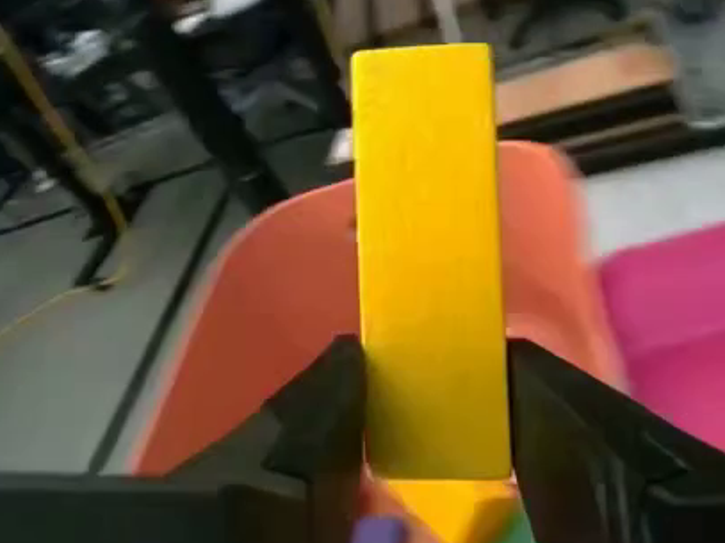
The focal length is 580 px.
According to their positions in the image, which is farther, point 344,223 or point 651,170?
point 651,170

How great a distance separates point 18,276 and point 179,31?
2006 mm

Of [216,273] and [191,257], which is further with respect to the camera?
[191,257]

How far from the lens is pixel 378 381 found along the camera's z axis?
0.330 ft

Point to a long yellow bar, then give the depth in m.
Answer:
(430,264), 0.101 m

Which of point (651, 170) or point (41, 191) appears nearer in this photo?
point (651, 170)

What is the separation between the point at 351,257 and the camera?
1.109ft

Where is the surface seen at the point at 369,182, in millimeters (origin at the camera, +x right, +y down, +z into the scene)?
(1, -16, 102)

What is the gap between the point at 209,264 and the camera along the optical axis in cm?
229.3

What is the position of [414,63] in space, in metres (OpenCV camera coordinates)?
(0.009, -0.037, 0.101)

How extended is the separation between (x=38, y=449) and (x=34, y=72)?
125.3cm

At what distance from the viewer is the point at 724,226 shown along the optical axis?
0.838ft

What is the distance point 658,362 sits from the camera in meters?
0.294

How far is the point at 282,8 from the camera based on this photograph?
1.831 m

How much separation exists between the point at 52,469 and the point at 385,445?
2.073m

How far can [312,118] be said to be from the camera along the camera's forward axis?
105.85 inches

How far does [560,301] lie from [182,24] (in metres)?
1.708

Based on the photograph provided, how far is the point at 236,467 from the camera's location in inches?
2.44
